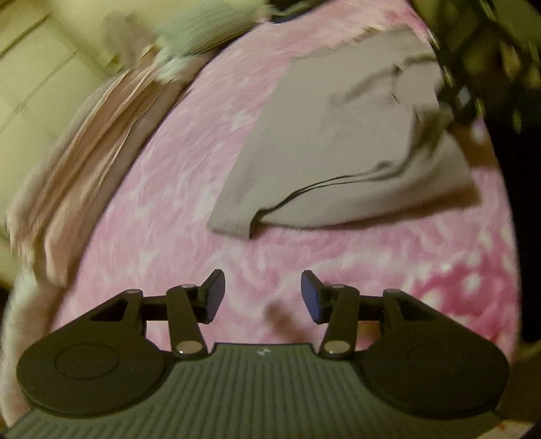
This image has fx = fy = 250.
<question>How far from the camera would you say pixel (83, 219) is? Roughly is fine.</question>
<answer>55 centimetres</answer>
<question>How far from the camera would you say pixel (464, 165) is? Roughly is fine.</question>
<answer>13 centimetres</answer>
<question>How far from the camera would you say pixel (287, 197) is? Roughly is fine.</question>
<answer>23 centimetres</answer>
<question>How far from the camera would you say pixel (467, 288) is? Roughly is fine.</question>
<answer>12 centimetres</answer>
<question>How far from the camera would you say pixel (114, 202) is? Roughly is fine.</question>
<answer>59 centimetres</answer>
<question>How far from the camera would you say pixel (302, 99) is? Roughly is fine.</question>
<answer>31 centimetres</answer>
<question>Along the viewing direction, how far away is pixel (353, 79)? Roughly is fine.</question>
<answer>27 centimetres</answer>
